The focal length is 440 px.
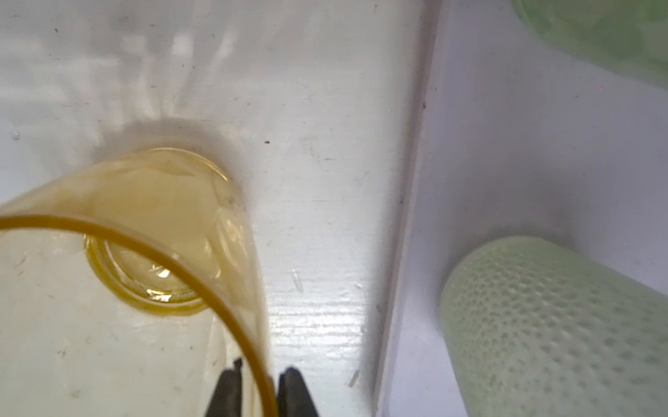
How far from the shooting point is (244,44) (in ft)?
0.475

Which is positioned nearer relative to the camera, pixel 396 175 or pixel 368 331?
pixel 396 175

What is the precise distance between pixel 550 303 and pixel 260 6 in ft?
0.394

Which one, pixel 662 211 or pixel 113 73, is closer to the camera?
pixel 113 73

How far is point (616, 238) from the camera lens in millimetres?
182

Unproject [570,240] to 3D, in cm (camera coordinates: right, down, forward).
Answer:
(8.3, 0.9, 18.1)

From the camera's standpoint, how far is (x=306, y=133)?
15.8 cm

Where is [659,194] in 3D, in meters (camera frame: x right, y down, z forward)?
(0.111, -0.007, 0.178)

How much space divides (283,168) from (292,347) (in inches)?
2.80

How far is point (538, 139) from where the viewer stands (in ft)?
0.543

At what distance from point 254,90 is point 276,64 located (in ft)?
0.039

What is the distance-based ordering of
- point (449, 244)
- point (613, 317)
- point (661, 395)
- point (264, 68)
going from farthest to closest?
point (449, 244)
point (264, 68)
point (613, 317)
point (661, 395)

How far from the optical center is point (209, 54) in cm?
14.5

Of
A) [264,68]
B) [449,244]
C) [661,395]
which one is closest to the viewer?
[661,395]

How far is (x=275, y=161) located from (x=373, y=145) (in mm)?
36

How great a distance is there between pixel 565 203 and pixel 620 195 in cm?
1.8

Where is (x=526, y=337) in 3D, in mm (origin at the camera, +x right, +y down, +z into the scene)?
(49, 31, 134)

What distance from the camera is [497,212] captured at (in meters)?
0.174

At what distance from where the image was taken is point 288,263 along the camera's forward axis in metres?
0.175

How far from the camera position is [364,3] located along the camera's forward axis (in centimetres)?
14.5

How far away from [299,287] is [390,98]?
76 millimetres

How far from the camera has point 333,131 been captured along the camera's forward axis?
159 mm

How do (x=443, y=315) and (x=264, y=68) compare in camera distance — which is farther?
(x=443, y=315)
